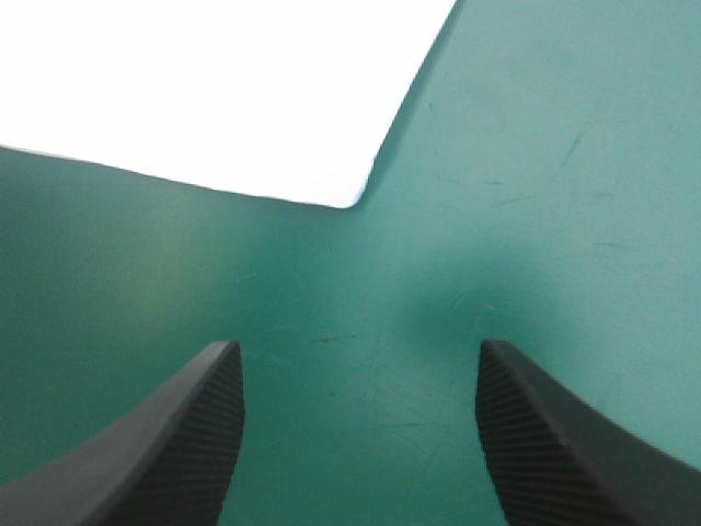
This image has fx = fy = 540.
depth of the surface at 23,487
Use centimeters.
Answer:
6.8 centimeters.
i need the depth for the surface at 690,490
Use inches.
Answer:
2.6 inches.
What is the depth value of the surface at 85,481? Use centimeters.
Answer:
6.9 centimeters.
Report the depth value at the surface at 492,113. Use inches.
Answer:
9.5 inches.
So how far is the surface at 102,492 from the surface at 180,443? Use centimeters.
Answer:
1.9 centimeters.
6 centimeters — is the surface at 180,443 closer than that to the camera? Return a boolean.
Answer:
False
